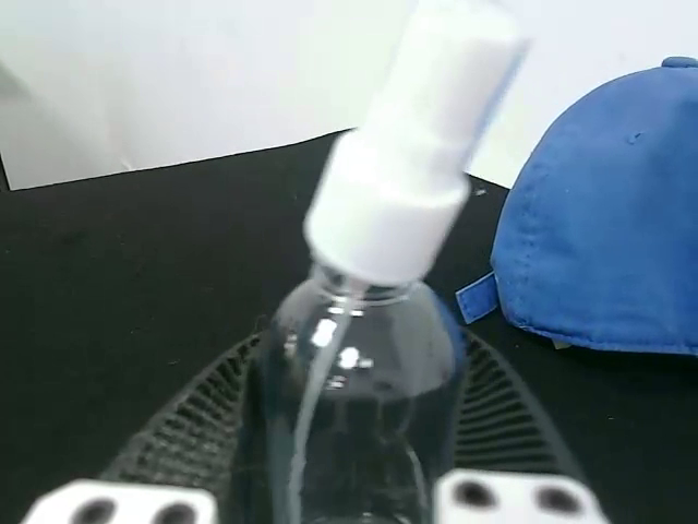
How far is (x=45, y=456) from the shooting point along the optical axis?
16.2 cm

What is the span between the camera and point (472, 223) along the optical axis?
0.33 metres

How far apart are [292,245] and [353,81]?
316 millimetres

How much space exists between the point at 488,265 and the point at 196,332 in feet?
0.54

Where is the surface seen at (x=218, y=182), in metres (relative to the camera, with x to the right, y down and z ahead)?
(-0.088, -0.053, 0.350)

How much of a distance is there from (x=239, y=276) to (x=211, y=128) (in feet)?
1.88

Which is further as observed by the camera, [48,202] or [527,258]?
[48,202]

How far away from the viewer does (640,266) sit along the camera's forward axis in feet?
0.68

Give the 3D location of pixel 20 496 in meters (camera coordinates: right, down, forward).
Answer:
(-0.098, 0.073, 0.149)

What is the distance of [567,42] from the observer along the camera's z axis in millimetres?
373

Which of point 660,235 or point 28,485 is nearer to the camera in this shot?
point 28,485

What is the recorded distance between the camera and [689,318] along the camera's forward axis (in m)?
0.21

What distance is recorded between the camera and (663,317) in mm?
209

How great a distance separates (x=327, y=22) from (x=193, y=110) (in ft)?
1.10

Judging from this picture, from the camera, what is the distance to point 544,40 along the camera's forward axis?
0.38m

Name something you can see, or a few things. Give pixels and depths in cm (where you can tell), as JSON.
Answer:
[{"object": "clear bottle", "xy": [350, 409]}, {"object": "blue cap", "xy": [610, 240], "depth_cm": 20.8}]

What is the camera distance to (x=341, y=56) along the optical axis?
53.3cm

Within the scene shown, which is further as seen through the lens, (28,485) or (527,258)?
(527,258)
